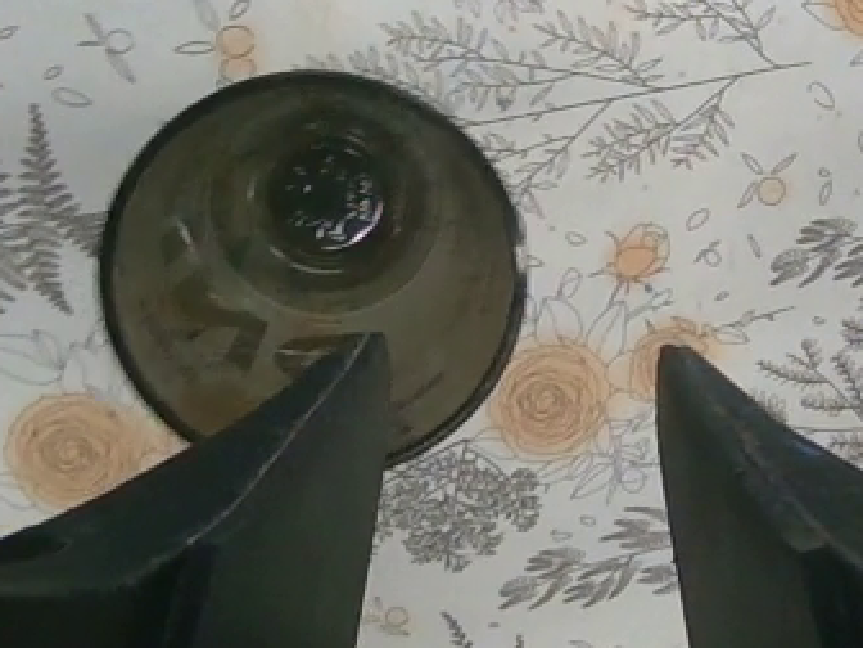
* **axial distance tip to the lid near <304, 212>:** 0.113 meters
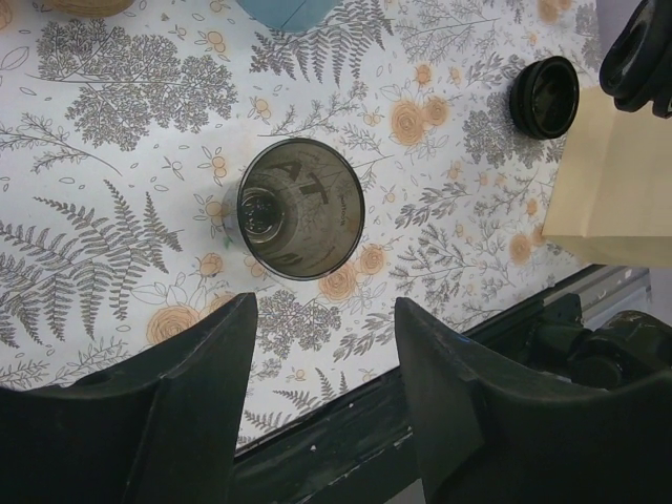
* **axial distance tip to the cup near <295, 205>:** 0.167 meters
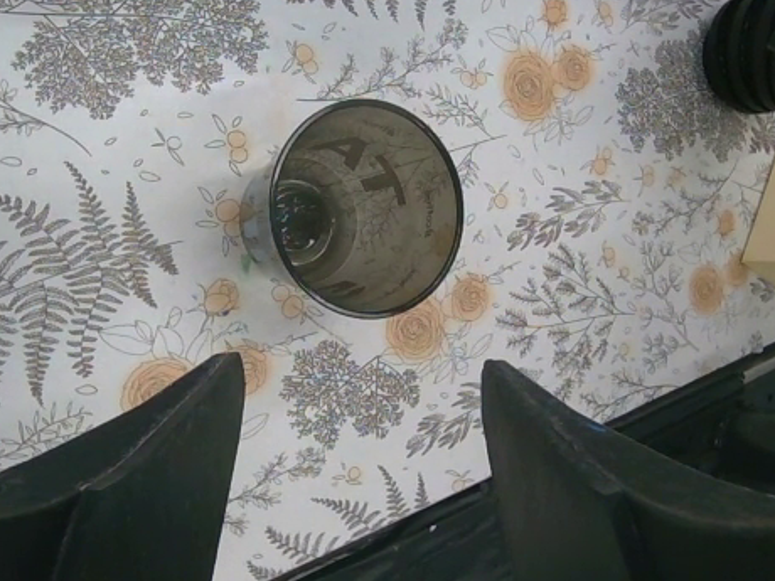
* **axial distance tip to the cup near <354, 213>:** 0.175 meters
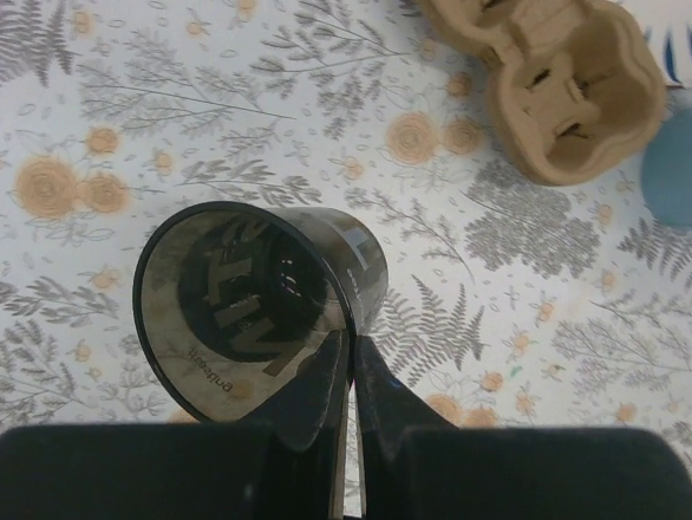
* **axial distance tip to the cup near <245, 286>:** 0.061 meters
